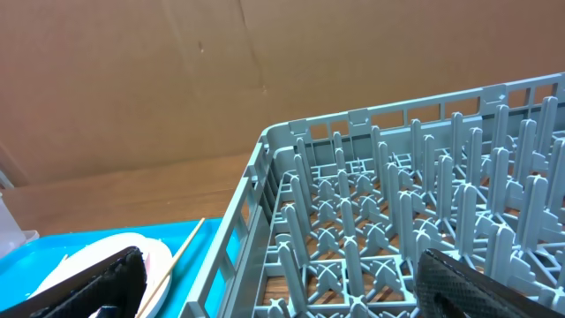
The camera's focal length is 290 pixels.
- Moving the stick at pixel (191, 237) which way, left or right, would make it less off-centre in the picture?
= right
- Suppose the image is mirrored across its vertical midline. Is the grey dish rack at pixel (446, 184) then right or left of centre?
= left
